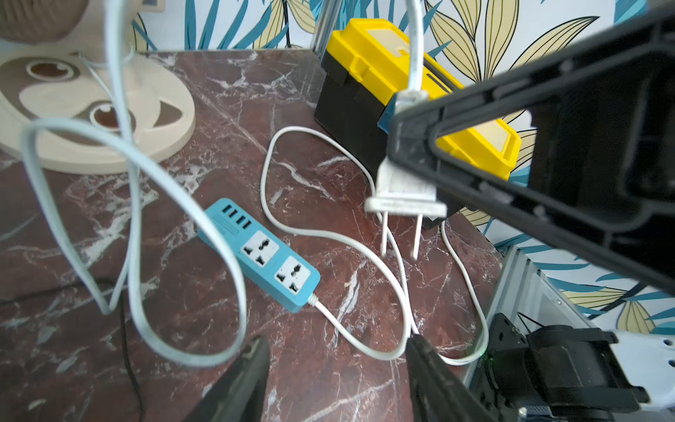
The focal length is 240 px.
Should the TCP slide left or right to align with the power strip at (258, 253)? left
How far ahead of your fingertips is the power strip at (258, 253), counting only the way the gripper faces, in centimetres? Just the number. 16.9
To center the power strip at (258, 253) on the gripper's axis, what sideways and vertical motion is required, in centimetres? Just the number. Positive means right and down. [-9.4, 8.3]
